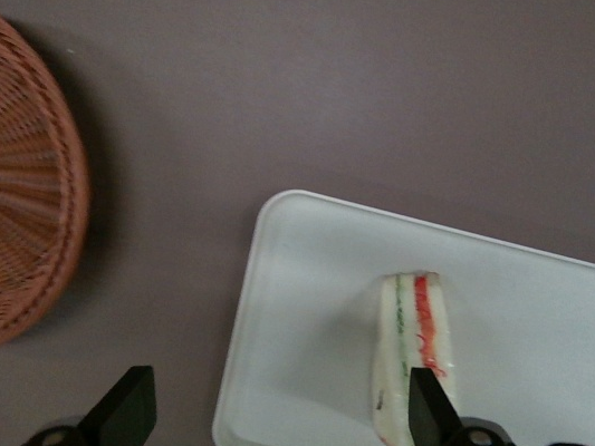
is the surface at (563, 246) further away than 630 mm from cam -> nope
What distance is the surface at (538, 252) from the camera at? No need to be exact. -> The range from the camera to the surface at (538, 252) is 347 mm.
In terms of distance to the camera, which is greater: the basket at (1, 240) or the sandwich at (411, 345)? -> Comparing how far the basket at (1, 240) and the sandwich at (411, 345) are from the camera, the farther is the basket.
